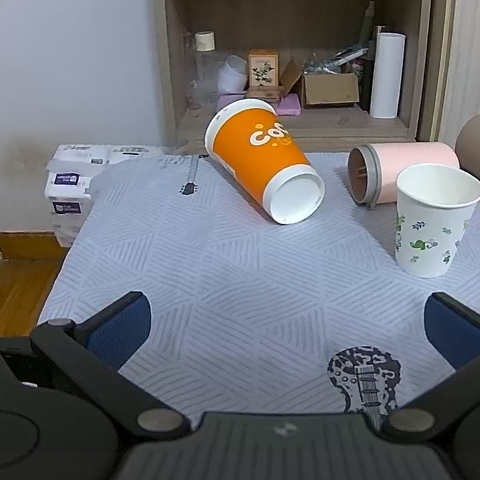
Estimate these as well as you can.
Measured across, the orange paper cup at 247,138 comes to 0.07 m.
The distance of the orange paper cup at 247,138 from the white floral paper cup at 432,233 is about 0.21 m.
Looking at the white floral paper cup at 432,233 and the orange paper cup at 247,138, the camera sits closer to the white floral paper cup.
